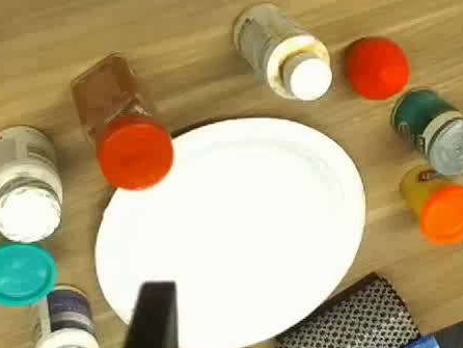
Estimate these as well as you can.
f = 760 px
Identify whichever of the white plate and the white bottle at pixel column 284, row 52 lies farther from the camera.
white plate
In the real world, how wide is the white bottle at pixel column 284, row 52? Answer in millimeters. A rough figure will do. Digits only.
38
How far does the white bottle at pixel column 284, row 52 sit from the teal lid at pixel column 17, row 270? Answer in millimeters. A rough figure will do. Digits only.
231
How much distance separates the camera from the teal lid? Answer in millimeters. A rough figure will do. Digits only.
517
